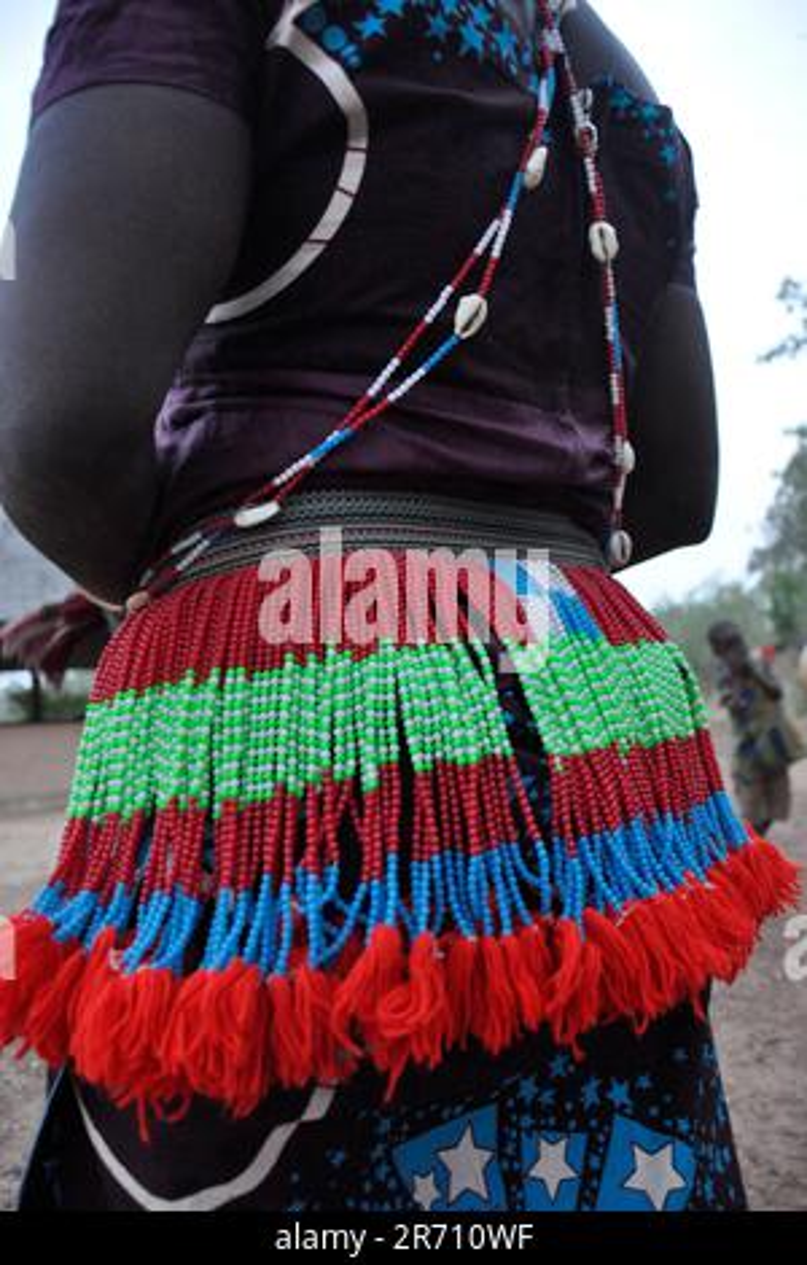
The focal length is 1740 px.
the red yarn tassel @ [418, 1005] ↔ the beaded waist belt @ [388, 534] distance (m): 0.301
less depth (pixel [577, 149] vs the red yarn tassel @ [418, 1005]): red yarn tassel @ [418, 1005]
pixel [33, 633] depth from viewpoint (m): 1.359
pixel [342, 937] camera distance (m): 1.018
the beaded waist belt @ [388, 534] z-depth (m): 1.110
